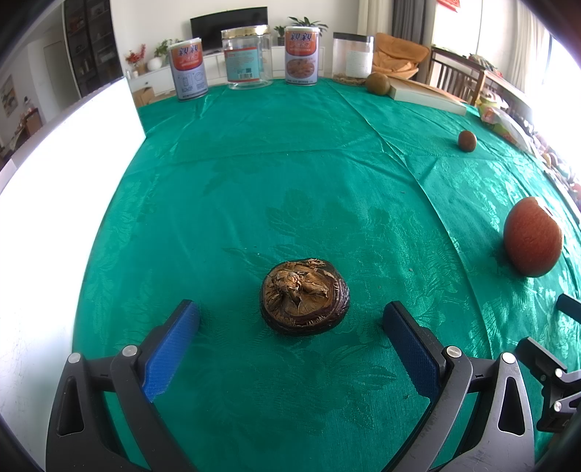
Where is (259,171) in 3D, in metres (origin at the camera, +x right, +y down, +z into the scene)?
(-0.026, -0.054, 0.184)

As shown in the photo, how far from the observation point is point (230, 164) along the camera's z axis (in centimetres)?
19.2

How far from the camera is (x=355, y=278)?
12.4cm

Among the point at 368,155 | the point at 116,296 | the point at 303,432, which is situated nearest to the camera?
the point at 303,432

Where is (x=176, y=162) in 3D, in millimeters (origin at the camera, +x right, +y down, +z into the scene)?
(-114, -74, 199)

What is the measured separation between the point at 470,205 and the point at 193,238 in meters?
0.238

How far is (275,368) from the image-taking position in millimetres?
95

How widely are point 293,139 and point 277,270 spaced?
162 millimetres

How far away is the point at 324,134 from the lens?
22.5 centimetres

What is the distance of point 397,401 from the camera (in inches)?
3.15

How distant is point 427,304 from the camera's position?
0.366ft

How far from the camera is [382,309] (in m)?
0.112

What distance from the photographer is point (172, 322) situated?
0.085 meters

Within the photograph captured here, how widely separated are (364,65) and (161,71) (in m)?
2.640

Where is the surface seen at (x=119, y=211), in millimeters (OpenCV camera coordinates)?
(-154, -23, 161)

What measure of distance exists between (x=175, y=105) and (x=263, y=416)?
450 millimetres

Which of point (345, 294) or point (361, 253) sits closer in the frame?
point (345, 294)

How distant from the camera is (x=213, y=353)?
98 mm

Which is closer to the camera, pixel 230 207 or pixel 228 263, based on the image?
pixel 228 263

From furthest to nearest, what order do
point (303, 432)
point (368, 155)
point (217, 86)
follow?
point (217, 86)
point (368, 155)
point (303, 432)

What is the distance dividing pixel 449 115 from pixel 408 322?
0.459 m

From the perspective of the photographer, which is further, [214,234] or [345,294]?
[214,234]

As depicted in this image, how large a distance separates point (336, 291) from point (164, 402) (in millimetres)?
105
